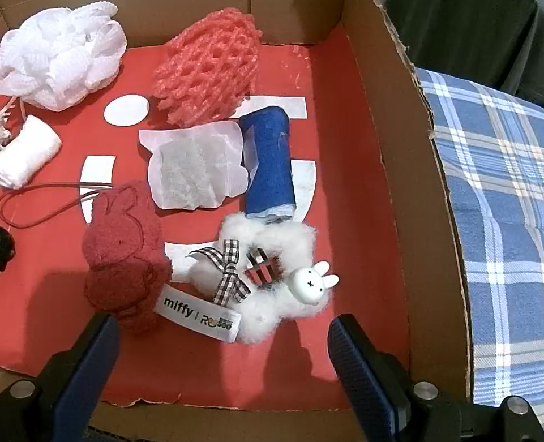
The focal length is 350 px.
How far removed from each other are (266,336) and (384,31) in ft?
0.508

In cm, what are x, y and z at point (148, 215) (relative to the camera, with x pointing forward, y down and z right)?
(14.7, -0.3, -5.4)

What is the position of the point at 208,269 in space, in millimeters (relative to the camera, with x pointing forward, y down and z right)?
(152, 22, -28)

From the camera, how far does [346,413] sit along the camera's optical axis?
12.7 cm

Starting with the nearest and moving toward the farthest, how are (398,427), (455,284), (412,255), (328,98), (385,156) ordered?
(398,427) < (455,284) < (412,255) < (385,156) < (328,98)

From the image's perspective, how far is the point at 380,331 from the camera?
0.139 meters

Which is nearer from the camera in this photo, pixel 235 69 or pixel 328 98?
pixel 235 69

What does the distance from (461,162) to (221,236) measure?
6.57 inches

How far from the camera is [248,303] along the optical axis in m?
0.142

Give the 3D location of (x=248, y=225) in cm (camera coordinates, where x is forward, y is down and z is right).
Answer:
(16.4, 0.2, -1.1)

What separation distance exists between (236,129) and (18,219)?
0.141 meters

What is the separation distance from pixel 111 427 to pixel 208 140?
0.145 metres

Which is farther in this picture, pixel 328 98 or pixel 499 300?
pixel 328 98

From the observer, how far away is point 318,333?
0.502 ft

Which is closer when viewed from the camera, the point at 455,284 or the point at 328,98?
the point at 455,284

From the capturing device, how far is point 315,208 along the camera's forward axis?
7.28 inches

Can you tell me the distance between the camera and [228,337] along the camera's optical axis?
13.3 cm

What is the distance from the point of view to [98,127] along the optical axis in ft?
0.669

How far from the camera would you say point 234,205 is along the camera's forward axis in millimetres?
183

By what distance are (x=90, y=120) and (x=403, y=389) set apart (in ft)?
0.757

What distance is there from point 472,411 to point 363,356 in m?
0.036

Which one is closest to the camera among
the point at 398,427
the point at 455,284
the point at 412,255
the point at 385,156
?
the point at 398,427

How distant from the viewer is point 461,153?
21.5 cm
